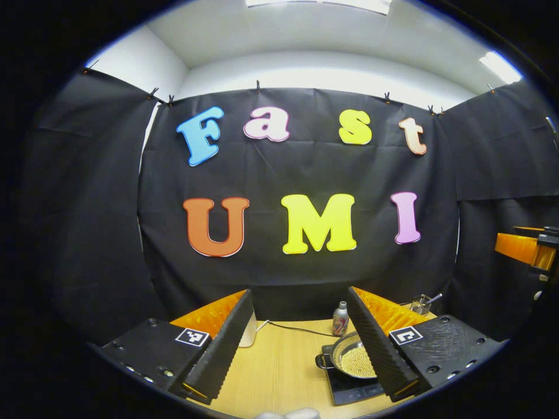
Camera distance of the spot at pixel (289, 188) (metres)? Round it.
0.83 m
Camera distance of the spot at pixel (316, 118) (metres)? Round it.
0.88 m
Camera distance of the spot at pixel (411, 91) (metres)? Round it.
0.90 m
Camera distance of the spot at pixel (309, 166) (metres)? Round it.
0.84 m
